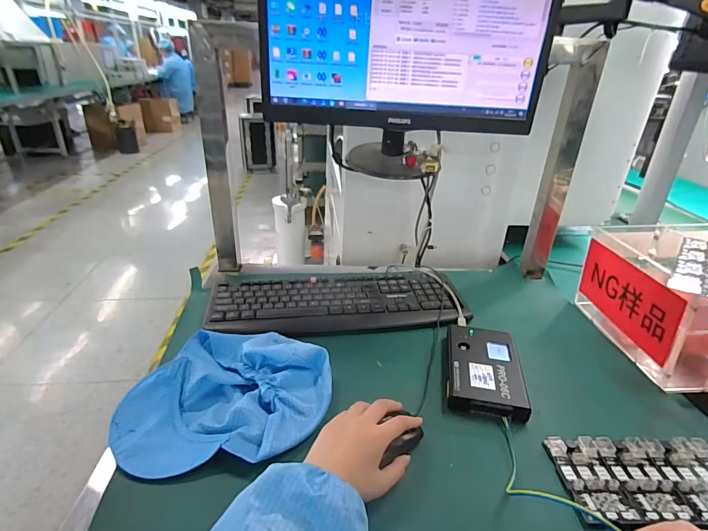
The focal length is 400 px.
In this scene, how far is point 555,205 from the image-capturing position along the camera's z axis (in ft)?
2.664

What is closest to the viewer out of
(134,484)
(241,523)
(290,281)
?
(241,523)

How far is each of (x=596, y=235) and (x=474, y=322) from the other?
27.2cm

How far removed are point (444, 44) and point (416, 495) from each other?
1.959 ft

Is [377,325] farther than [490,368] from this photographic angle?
Yes

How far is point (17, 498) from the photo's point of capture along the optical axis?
110.2cm

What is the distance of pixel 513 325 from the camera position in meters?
0.701

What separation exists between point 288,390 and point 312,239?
1677 millimetres

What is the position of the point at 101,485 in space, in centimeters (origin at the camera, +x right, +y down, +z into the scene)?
(-26.0, 22.7, 41.6)

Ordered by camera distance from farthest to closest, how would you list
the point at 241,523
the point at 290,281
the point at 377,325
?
the point at 290,281, the point at 377,325, the point at 241,523

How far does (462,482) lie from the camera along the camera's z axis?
1.406ft

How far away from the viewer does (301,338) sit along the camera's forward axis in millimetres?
611

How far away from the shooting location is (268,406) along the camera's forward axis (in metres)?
0.490

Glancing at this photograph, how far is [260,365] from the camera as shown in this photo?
0.550 m

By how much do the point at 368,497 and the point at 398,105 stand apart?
54.3 cm

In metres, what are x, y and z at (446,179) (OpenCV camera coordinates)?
(0.214, -0.198, 0.933)

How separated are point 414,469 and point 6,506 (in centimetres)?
124.9

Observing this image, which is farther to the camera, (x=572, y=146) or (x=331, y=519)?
(x=572, y=146)

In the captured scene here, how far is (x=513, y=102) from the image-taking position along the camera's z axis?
640 mm

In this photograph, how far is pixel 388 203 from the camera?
37.51 inches

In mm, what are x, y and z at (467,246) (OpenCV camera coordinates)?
(281, -47, 1002)

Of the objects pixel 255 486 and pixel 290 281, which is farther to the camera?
pixel 290 281

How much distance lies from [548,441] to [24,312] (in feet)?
8.767
